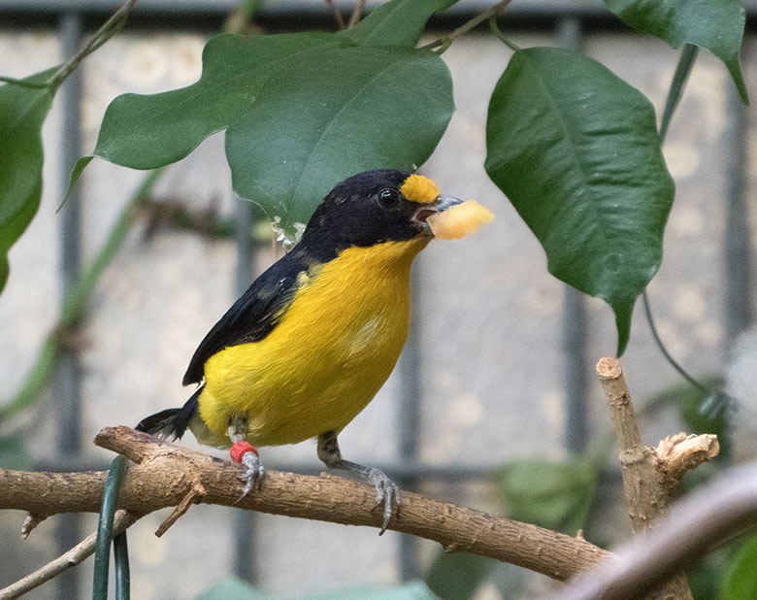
- width of the bird near (313, 332): 3.7 centimeters.
- the bird near (313, 332) z distance from camera: 29.4 centimeters.
